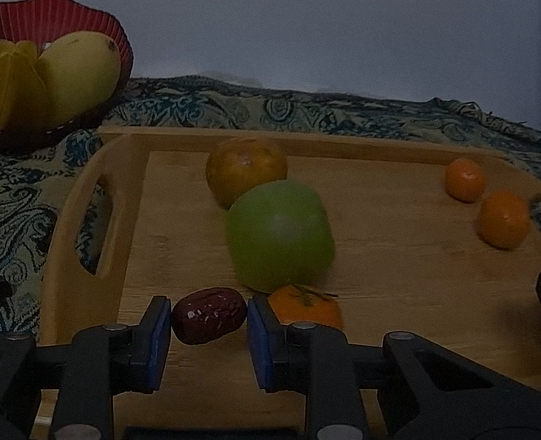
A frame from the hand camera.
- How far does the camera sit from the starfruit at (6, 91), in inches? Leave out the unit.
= 12.2
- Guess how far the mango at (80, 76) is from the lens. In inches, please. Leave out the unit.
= 14.0
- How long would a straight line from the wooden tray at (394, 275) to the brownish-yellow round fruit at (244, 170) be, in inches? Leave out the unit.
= 4.5
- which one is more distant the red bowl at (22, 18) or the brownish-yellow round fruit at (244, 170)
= red bowl
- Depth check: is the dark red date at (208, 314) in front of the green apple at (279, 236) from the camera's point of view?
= Yes.
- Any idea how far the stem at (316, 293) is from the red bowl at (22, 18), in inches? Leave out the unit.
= 18.7
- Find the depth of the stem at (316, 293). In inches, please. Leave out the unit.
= 8.0
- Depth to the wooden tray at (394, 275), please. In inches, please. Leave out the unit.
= 10.7
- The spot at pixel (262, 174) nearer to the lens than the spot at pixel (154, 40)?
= Yes.
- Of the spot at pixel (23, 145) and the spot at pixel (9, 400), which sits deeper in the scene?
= spot at pixel (23, 145)
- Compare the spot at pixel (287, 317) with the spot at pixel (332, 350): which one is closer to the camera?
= spot at pixel (332, 350)
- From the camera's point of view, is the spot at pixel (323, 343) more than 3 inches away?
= Yes.
